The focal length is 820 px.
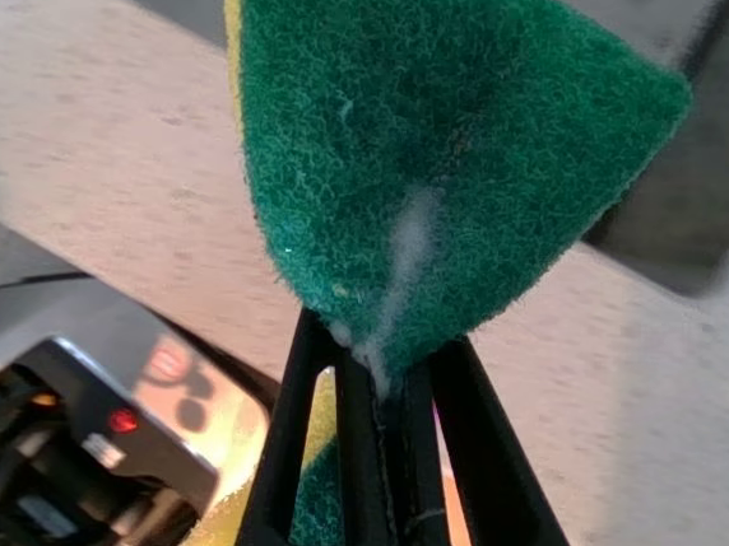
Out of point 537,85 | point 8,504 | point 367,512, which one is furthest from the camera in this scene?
point 8,504

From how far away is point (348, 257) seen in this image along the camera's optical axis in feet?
0.34

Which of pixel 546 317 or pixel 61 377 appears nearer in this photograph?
pixel 546 317

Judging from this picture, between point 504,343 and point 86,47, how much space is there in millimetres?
197

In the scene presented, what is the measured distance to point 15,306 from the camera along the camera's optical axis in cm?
99.5

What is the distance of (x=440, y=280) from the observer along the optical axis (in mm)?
103

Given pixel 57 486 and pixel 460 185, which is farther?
pixel 57 486

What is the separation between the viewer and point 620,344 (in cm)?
31.6

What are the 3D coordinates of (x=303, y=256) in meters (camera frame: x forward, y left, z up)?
(0.102, 0.008, 0.002)

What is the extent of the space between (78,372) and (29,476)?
14.5 centimetres

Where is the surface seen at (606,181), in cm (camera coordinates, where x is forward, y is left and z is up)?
(10.5, -3.0, 1.1)

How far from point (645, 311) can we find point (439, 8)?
239 millimetres

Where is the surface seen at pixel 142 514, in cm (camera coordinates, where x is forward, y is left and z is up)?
(101.8, 28.6, -31.1)

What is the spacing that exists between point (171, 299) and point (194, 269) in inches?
0.60

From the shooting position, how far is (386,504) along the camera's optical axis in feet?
0.28

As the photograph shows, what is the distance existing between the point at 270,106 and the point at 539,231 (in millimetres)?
36

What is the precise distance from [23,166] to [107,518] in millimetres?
794

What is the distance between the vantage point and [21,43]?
0.32 m

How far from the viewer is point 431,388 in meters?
0.11

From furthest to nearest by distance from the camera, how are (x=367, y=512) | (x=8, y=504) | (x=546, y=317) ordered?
1. (x=8, y=504)
2. (x=546, y=317)
3. (x=367, y=512)

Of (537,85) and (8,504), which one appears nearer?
(537,85)

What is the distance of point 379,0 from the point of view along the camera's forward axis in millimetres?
100

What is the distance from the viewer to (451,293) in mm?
103
